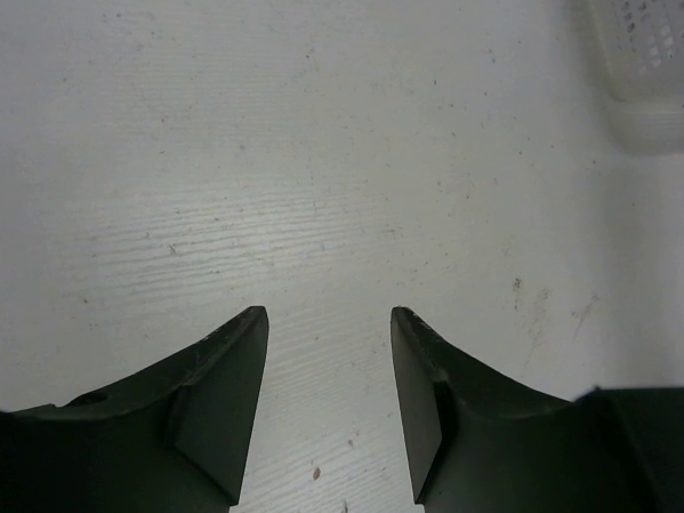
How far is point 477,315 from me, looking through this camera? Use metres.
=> 0.306 metres
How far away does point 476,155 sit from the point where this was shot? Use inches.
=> 13.1 inches
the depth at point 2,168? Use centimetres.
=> 18.6 centimetres
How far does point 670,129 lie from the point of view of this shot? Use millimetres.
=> 506 millimetres
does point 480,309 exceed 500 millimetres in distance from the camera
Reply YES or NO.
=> NO
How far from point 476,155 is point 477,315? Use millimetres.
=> 119 millimetres
